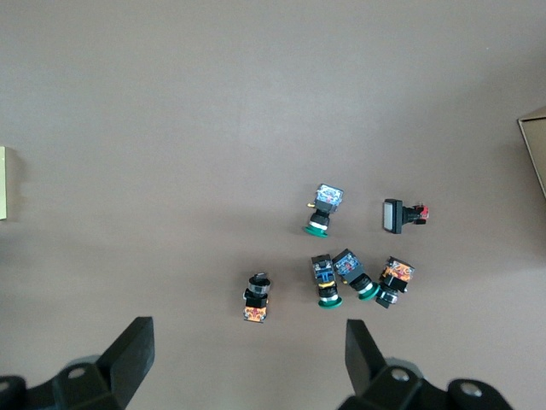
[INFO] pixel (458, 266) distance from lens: 0.526 meters
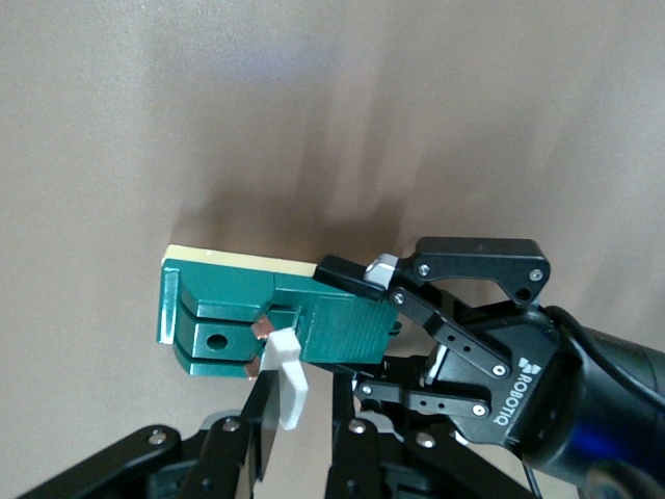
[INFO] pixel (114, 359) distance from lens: 0.218 meters
